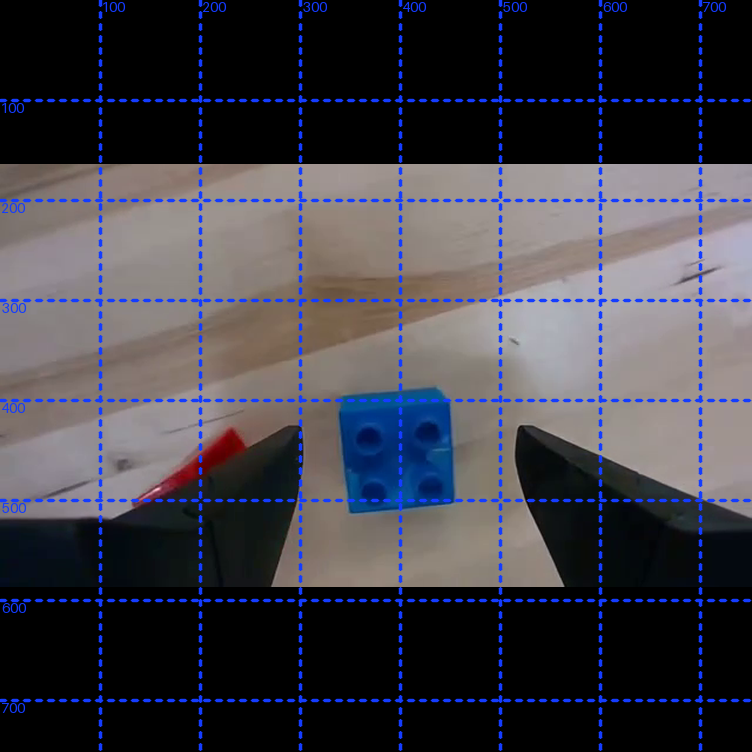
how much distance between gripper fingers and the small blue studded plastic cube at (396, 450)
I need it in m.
~0.006 m
